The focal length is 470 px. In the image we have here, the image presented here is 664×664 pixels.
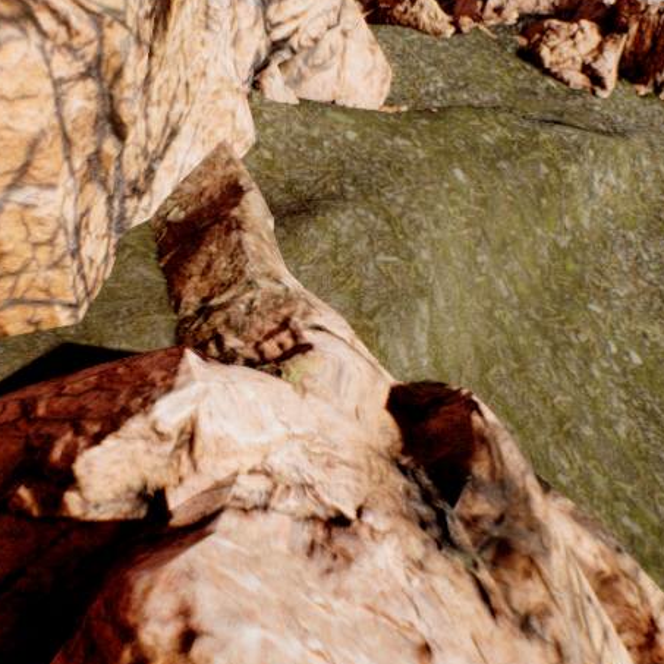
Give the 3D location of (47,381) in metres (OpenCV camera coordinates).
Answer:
(-7.33, 1.26, 11.54)

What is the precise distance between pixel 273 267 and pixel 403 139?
52.2ft

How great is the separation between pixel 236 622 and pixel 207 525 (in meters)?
3.05

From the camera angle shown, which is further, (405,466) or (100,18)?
(405,466)

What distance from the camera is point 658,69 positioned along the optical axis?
204 ft

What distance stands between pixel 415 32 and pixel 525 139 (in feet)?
105

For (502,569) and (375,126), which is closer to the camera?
(502,569)

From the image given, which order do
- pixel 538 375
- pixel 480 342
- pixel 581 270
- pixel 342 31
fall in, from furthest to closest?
pixel 581 270 → pixel 342 31 → pixel 538 375 → pixel 480 342

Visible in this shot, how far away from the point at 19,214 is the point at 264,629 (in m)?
10.3

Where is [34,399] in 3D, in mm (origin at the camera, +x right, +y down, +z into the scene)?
(-6832, 1526, 10283)

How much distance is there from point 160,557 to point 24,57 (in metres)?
9.70

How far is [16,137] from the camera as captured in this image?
9319 mm

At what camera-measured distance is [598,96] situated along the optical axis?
195ft

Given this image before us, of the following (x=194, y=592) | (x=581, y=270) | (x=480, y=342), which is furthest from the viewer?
(x=581, y=270)

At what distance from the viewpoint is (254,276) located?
1609 centimetres

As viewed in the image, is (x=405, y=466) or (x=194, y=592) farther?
(x=405, y=466)

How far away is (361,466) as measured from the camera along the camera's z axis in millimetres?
13285

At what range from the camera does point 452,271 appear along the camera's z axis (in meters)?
22.8

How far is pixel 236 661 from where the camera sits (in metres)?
5.54

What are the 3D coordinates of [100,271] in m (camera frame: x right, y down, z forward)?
(-7.75, -2.02, 14.80)

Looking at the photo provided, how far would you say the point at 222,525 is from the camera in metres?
8.78

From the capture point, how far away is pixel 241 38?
69.0 ft

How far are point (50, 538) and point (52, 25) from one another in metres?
9.94
